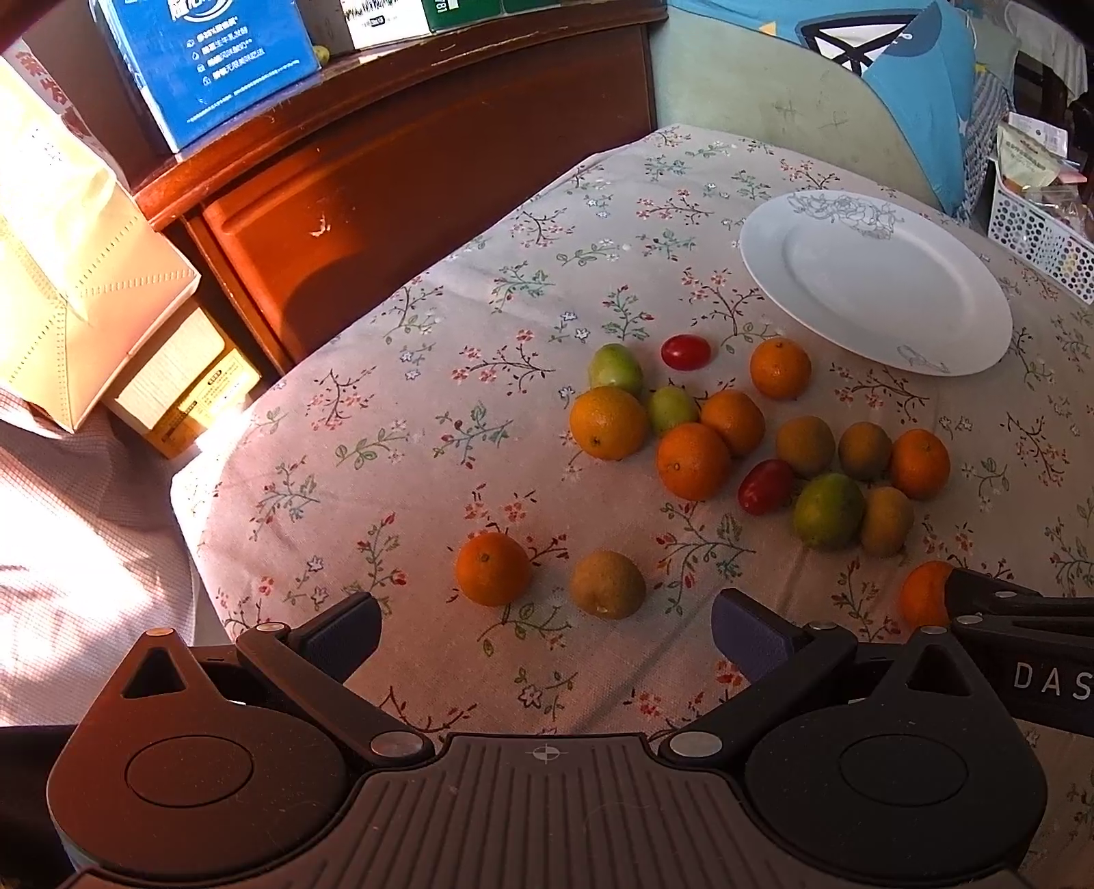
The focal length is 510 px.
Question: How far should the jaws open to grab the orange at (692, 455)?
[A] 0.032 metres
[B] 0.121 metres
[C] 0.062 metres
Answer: [A] 0.032 metres

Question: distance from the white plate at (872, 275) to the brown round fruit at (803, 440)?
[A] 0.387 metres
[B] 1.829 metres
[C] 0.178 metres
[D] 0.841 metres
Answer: [C] 0.178 metres

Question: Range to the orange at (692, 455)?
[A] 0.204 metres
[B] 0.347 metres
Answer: [A] 0.204 metres

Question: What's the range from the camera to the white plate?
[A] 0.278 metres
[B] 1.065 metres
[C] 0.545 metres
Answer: [A] 0.278 metres

